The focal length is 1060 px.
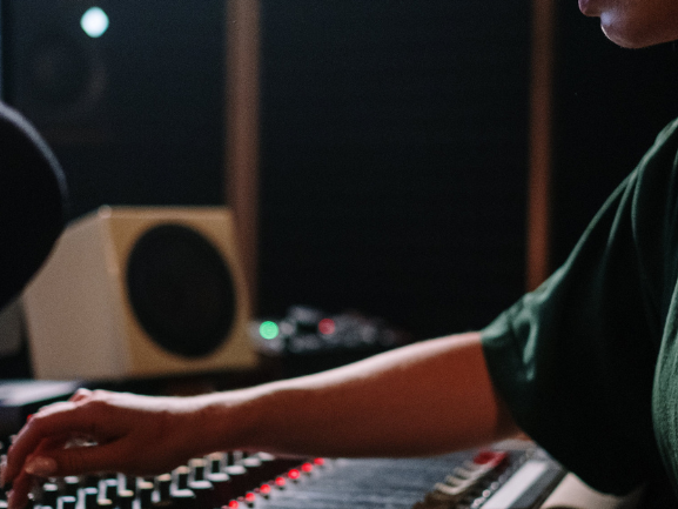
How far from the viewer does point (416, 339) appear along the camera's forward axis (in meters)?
2.35

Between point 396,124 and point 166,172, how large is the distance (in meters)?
0.56

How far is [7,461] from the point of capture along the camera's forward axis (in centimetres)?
89

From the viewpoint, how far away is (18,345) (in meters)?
1.35

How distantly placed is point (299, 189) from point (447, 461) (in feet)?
4.91

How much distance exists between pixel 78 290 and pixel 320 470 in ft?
2.09

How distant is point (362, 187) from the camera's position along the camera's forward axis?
2.51 m

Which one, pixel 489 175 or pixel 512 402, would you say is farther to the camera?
pixel 489 175

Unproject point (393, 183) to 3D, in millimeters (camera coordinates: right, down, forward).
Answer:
(126, -163, 2489)

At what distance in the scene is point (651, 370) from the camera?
1.07 m

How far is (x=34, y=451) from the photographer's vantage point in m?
0.91

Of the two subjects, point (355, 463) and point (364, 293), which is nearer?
point (355, 463)

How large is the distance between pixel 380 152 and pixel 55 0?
0.90 m

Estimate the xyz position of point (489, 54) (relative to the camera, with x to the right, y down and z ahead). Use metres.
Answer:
(0.34, -0.45, 2.40)

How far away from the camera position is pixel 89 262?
5.12 ft

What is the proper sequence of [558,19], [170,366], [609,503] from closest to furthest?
[609,503]
[170,366]
[558,19]

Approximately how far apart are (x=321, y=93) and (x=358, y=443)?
1.58 metres

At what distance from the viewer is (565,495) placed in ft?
3.36

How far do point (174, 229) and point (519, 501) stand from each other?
0.85 m

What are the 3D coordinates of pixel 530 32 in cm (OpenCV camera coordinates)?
(42, -49, 236)

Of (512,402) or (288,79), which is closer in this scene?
(512,402)

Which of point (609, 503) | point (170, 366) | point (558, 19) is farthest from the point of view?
point (558, 19)

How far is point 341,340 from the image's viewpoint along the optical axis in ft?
5.79
